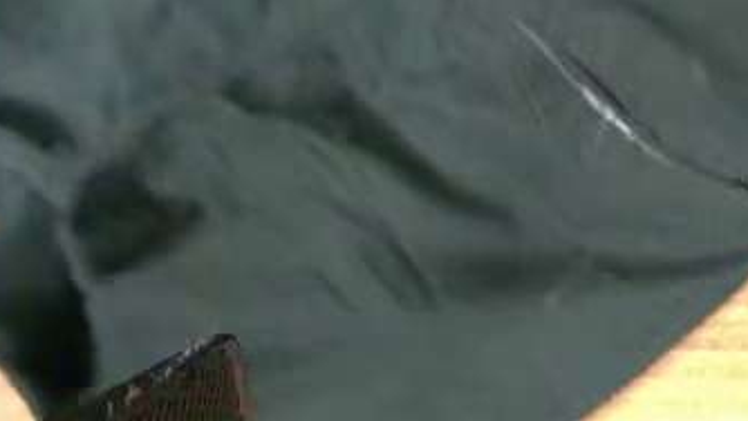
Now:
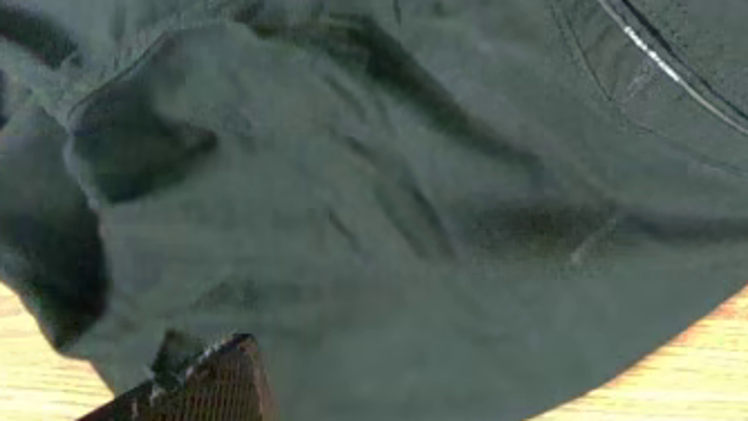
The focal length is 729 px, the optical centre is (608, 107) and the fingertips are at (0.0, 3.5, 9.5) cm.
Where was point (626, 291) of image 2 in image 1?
[598, 329]
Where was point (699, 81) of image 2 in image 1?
[650, 134]
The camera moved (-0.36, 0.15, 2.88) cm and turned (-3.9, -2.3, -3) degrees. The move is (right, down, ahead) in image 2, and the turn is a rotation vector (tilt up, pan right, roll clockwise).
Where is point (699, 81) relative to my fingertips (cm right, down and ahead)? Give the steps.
Same point in image 1: (650, 134)
Lens distortion: small
With the camera's turn undone = (650, 134) rotated by (3.9, 2.3, 3) degrees = (679, 87)
Disparity in x = 679 - 699 = -20 px
Pixels from centre = 679 - 608 = 71 px
Depth = (focal length · move right - pixels from centre · move ahead) / disparity = (729 · (-0.36) - 71 · 2.88) / (-20) = (-262.44 - 204.48) / (-20) = -466.92 / (-20) = 23.3 cm
Right of the camera = (x - centre x) · depth / focal length = (699 - 608) · 23.3 / 729 = 2.9 cm
Down from the camera = (y - centre y) · depth / focal length = (81 - 107) · 23.3 / 729 = -0.8 cm
Offset = (right, down, depth) - fingertips = (2.9, -0.8, 23.3) - (0.0, 3.5, 9.5) = (2.9, -4.3, 13.8) cm
Between the fingers? no
